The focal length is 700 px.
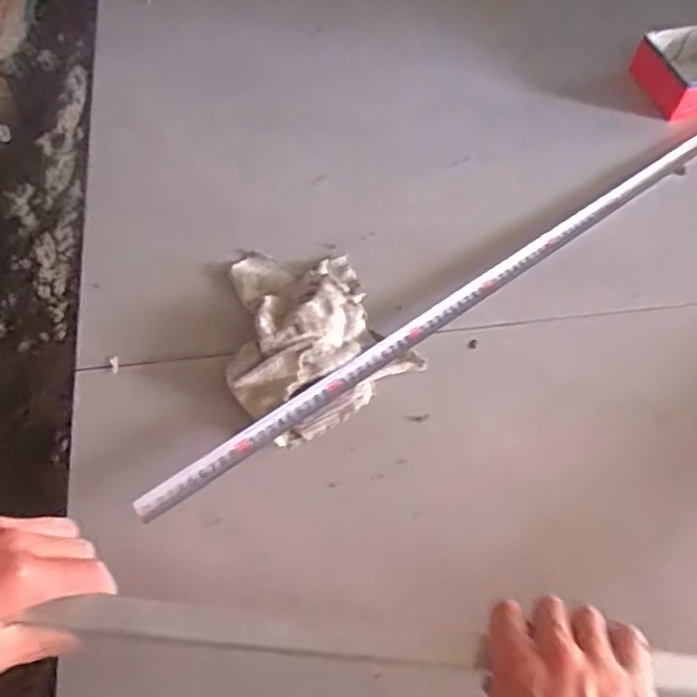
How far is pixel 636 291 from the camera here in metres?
0.727

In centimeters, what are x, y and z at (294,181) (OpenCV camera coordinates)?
(-6.1, -19.0, 79.1)

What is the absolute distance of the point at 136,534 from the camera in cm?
53.9

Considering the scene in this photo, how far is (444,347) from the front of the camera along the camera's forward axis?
672 millimetres

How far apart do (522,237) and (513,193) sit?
2.74 inches

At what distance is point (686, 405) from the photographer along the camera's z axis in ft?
2.171

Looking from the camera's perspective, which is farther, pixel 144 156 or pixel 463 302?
pixel 144 156

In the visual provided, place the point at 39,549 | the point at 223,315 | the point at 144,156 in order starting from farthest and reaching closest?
the point at 144,156 → the point at 223,315 → the point at 39,549

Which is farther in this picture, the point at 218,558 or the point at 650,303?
the point at 650,303

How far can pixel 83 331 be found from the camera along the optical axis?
0.671 m

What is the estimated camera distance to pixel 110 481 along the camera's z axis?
1.852 feet

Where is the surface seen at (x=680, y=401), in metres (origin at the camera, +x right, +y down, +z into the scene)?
(0.315, 0.050, 0.663)

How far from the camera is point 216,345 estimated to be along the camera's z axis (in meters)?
0.669

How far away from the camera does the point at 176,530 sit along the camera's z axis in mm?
550

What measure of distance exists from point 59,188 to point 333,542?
0.498 m

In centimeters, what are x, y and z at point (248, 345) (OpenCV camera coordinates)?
(-9.2, -0.3, 64.4)

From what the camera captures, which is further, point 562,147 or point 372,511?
point 562,147

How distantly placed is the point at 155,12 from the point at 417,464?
0.838 metres

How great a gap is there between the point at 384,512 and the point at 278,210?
13.90 inches

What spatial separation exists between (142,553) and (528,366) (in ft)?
1.260

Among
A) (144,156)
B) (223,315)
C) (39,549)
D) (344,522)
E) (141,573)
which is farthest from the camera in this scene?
(144,156)

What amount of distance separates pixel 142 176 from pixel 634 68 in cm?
62.5

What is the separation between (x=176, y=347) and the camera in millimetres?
667
